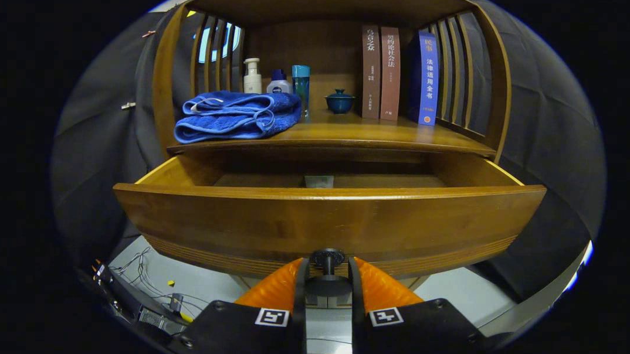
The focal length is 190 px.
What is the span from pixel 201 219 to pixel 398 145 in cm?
22.2

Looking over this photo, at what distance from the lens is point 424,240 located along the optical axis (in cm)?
13.0

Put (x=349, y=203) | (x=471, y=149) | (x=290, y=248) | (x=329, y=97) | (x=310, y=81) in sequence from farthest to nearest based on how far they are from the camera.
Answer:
(x=310, y=81)
(x=329, y=97)
(x=471, y=149)
(x=290, y=248)
(x=349, y=203)

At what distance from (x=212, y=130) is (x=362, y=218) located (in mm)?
228

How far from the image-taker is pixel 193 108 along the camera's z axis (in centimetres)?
23.3

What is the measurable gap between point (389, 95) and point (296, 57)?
1.007 feet

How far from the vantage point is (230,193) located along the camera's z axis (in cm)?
12.7

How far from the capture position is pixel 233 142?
9.02 inches

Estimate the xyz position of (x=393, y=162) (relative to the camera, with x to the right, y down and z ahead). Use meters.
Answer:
(0.183, -0.040, 0.423)

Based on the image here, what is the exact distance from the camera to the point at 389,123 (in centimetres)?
32.3

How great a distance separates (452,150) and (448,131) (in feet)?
0.425

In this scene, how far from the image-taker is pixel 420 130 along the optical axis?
28.3cm

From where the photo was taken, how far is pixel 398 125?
1.032ft

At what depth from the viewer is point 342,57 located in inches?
17.21

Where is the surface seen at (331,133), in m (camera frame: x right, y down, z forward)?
(0.022, -0.067, 0.250)

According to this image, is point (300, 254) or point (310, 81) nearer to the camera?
point (300, 254)

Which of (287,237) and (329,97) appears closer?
(287,237)

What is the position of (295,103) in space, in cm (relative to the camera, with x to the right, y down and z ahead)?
(-3.6, -15.3, 32.3)

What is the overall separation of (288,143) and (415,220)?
168 millimetres

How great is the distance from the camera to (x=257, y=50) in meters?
0.437

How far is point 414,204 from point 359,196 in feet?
0.129

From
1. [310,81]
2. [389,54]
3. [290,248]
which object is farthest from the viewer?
[310,81]
